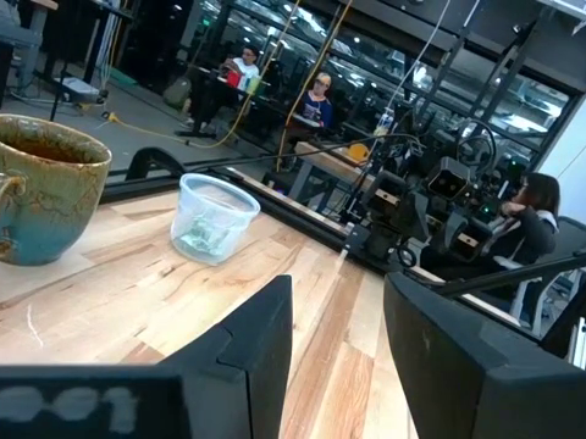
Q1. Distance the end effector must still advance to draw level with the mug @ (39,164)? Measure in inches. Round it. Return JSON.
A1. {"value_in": 8}

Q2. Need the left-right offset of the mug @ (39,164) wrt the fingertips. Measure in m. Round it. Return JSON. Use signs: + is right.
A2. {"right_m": -0.22}

